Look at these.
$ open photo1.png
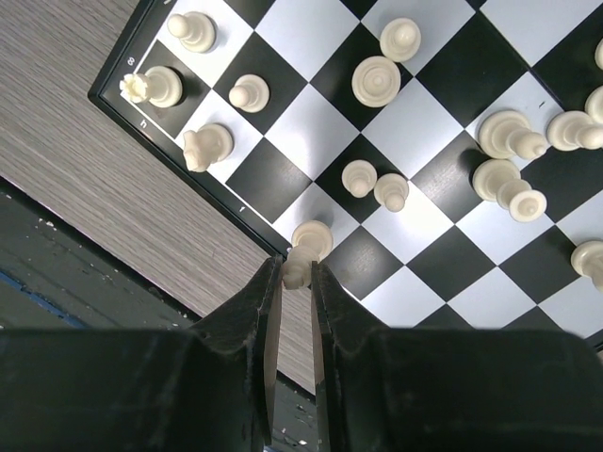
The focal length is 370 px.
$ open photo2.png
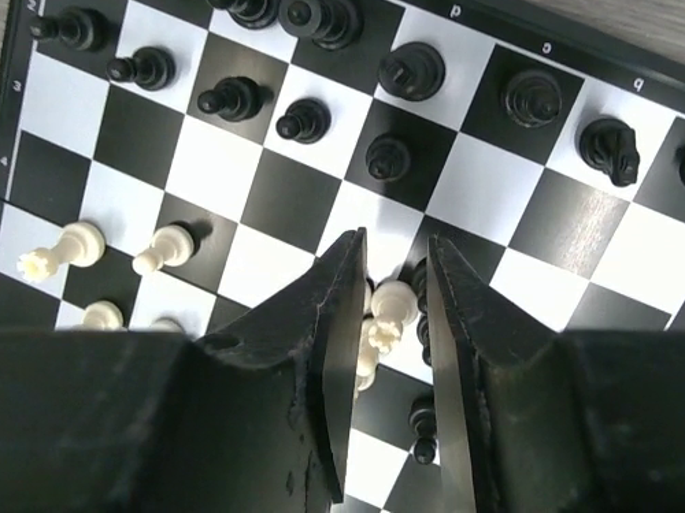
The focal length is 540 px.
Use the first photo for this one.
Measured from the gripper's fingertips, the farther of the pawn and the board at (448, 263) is the pawn.
